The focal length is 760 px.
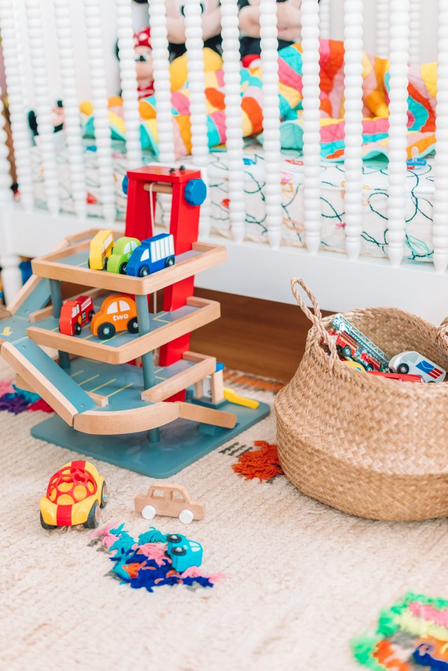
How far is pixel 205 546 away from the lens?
109 centimetres

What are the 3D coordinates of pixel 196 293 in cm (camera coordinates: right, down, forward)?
(-7, -11, 188)

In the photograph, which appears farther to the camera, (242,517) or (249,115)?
(249,115)

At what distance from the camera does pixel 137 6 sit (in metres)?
2.06

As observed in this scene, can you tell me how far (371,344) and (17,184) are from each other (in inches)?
47.6

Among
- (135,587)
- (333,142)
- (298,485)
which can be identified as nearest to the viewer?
(135,587)

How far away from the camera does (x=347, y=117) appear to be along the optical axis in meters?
1.28

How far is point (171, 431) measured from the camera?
1.42 meters

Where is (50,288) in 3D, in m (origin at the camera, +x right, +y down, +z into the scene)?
(-0.32, -0.09, 1.42)

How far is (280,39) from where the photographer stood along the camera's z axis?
1989mm

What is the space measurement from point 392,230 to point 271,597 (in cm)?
66

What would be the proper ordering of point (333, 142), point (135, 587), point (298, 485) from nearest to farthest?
point (135, 587) < point (298, 485) < point (333, 142)

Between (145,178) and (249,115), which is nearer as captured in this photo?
(145,178)

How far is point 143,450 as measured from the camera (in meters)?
1.35

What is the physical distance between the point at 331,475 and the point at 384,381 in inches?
6.4

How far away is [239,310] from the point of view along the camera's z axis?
5.88ft

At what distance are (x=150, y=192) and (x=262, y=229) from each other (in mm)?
266

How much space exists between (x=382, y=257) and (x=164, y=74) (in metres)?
0.55

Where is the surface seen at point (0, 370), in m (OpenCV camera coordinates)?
(-0.51, 0.08, 1.73)

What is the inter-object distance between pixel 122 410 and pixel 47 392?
143mm

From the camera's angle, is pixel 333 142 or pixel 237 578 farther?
pixel 333 142

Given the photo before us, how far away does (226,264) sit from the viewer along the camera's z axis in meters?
1.55

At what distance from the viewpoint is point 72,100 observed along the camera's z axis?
161 centimetres
